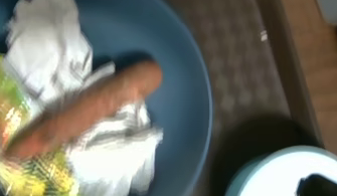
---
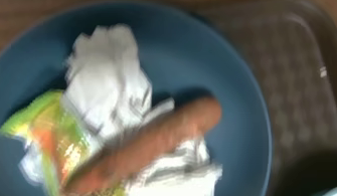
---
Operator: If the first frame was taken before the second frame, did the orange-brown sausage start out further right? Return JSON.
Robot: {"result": "no"}
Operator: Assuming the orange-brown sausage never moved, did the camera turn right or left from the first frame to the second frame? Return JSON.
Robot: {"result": "left"}
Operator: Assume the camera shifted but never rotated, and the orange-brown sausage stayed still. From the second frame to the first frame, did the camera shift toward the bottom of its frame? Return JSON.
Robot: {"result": "yes"}
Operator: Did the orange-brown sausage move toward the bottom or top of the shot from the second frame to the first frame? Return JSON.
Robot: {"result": "top"}
